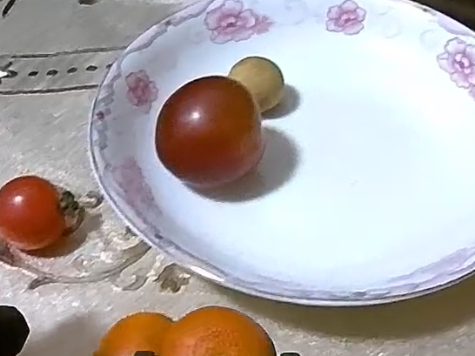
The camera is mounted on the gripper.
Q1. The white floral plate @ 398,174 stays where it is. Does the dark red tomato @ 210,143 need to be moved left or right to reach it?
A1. Right.

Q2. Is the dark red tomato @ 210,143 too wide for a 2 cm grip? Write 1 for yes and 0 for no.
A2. 1

